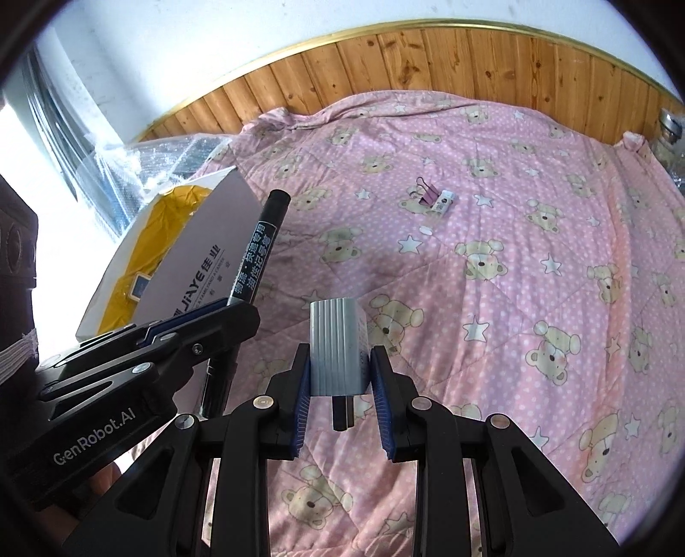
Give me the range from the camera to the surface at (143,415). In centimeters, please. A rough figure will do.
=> It's about 6 centimeters away.
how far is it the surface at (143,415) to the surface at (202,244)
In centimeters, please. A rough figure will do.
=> 25 centimeters or so.
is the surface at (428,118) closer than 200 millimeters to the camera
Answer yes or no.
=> no
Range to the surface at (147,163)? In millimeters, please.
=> I'd estimate 677 millimeters.
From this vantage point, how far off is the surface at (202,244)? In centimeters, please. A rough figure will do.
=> Approximately 27 centimeters.
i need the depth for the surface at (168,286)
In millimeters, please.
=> Depth: 237 millimeters.
